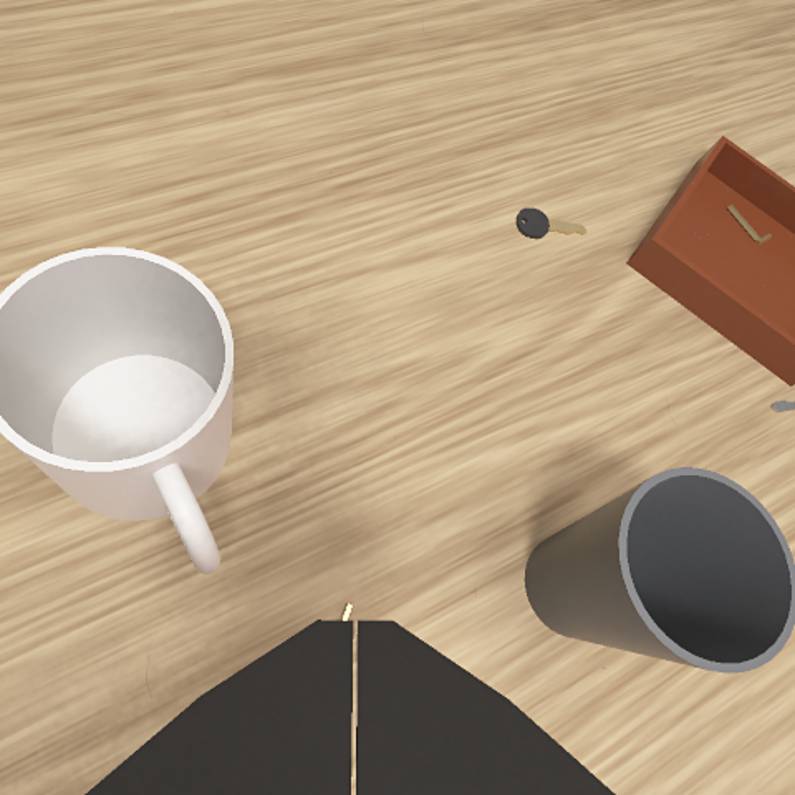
How should I move, left or right, to get my gripper in line with the key seen at (544,224)?
right

Which would be closer to the fingertips, the mug seen at (115,385) or the tray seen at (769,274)?
mug

sideways and vertical correction to aim the gripper at the hex key seen at (747,227), in centimetres? Number only. Use signs: + is right and up.
(25.9, 5.4)

How much do the fingers need to go left or right to get in line with the surface at (237,209), in centimetres? Number only. Positive means right.
-6.8

How much further along its pointing direction must the tool tip go to reach the level of the key seen at (544,224), in centimetres? Number only.
31.2

